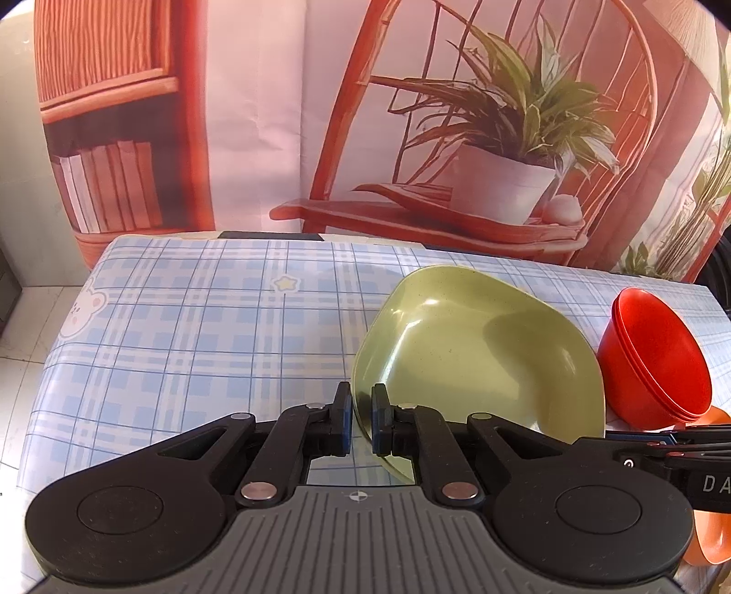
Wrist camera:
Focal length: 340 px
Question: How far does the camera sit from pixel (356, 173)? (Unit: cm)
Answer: 32.8 cm

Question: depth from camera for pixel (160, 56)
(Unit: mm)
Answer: 193 mm

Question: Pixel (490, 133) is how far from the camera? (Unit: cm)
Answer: 29.7 cm

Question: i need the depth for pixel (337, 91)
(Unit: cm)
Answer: 25.9 cm

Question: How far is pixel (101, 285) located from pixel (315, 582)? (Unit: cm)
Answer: 25.1 cm

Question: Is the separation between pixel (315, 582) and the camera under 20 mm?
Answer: no

